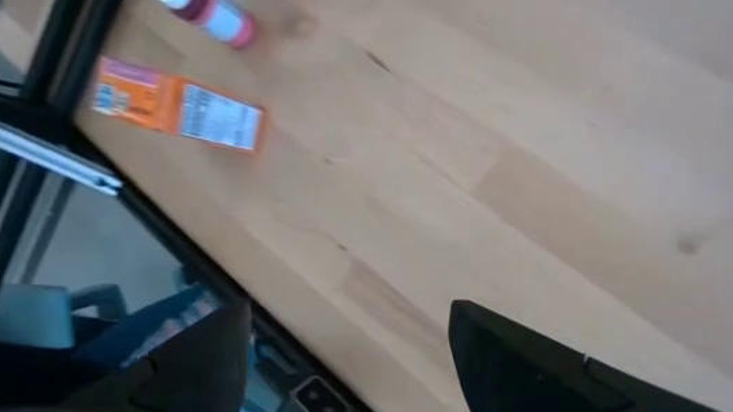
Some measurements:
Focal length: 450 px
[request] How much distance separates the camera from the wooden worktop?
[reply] The depth is 31.6 centimetres.
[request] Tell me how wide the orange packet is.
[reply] Close to 3.9 centimetres.
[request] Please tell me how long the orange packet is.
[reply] Probably 13.1 centimetres.
